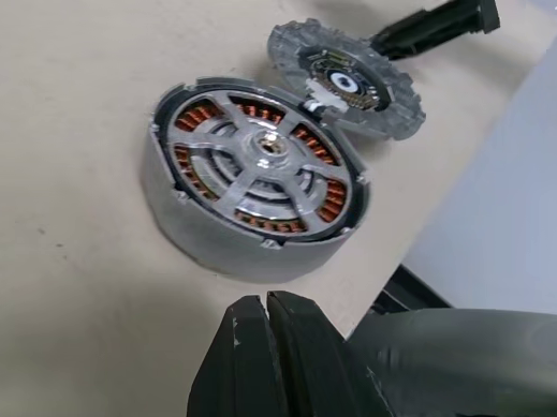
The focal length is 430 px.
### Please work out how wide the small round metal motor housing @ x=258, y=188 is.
about 8.7 centimeters

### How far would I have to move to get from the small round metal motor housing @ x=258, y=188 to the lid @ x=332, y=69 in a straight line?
about 10.5 centimeters

